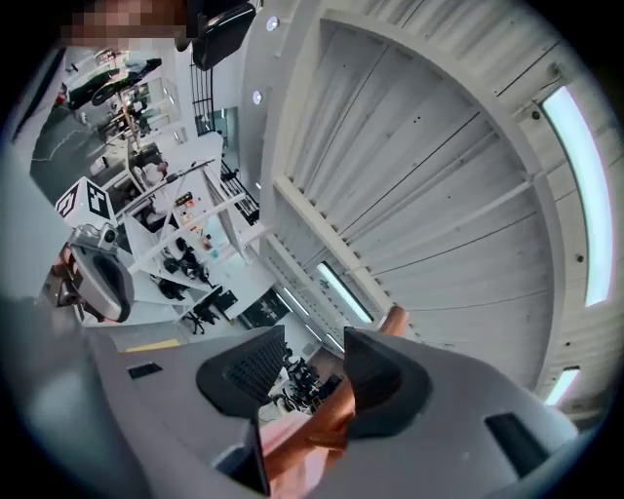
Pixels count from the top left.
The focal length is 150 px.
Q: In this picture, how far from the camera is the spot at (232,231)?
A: It's 5.3 ft away.
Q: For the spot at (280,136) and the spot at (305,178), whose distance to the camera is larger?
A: The spot at (305,178) is further away.
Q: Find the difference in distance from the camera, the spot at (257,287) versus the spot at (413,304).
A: Something like 10.9 ft.
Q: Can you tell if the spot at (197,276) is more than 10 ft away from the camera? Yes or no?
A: no
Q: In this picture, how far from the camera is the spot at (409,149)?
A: That's 2.7 ft.
